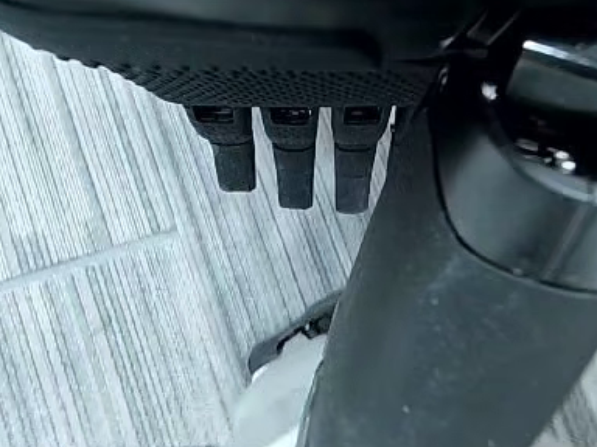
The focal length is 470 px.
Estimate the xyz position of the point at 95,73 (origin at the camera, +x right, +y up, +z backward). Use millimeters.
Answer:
(-252, 188, -598)

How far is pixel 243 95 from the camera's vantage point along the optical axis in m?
0.091

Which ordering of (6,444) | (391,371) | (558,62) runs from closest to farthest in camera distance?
1. (558,62)
2. (391,371)
3. (6,444)

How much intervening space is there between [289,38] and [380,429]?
0.062 meters

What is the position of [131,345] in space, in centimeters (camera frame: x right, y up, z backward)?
(-19.0, -13.9, -57.3)

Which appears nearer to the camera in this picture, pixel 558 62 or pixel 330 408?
pixel 558 62

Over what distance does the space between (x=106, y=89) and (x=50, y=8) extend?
0.597 meters

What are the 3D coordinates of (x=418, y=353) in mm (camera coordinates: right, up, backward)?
(18, -19, -69)

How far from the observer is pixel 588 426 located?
0.635 m

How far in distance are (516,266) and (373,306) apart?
0.94 inches

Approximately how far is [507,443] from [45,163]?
61.4 centimetres

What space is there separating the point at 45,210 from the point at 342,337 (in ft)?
1.900

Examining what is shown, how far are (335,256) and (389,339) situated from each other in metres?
0.543

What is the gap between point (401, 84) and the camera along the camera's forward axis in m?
0.077

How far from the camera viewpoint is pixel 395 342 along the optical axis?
70 millimetres

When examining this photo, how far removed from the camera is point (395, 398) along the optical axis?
0.244 feet

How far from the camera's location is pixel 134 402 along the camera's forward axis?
56.8cm

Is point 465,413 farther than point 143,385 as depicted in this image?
No

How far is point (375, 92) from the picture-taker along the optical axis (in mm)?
80

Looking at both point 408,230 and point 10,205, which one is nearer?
point 408,230

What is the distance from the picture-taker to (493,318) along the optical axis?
0.061 metres

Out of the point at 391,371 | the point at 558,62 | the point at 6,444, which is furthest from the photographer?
the point at 6,444

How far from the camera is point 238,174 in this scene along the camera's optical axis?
162 mm
